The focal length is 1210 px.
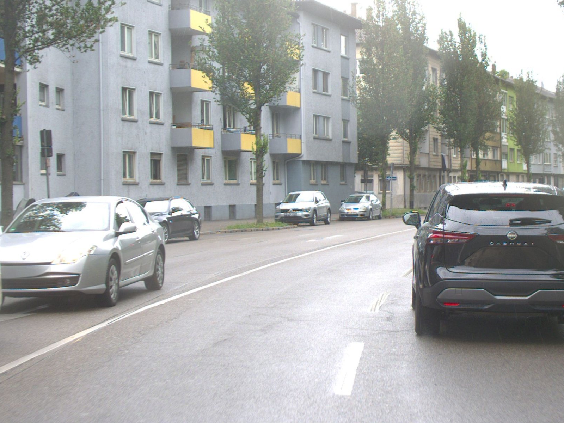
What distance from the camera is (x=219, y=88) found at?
57373 millimetres

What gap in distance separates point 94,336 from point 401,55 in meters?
61.1

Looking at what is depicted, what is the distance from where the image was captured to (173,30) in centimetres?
5514

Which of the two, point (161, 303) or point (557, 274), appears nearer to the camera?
point (557, 274)

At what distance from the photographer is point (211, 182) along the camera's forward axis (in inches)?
2327

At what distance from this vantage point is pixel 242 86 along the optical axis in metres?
51.6

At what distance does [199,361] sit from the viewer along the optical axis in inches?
427

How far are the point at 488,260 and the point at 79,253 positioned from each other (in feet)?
19.2

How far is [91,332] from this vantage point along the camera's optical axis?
43.9 feet

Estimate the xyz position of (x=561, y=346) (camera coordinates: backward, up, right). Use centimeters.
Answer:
(-1184, -132, 274)

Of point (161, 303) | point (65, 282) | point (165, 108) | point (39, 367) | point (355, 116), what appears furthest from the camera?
point (355, 116)

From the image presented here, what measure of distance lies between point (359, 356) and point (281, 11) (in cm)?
4089

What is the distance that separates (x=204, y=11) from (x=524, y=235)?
150 ft

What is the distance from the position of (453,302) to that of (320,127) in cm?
5990

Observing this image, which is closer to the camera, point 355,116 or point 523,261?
point 523,261

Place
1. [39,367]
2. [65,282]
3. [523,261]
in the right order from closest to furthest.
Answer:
[39,367] → [523,261] → [65,282]

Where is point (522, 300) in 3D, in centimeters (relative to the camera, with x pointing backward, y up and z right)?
(-1122, -82, 224)

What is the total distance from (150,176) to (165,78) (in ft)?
15.6

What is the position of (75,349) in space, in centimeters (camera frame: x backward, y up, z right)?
(-1191, -135, -204)

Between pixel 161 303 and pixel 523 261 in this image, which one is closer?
pixel 523 261

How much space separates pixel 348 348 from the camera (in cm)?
1203

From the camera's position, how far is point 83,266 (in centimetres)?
1512

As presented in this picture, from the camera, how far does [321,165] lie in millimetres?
71949
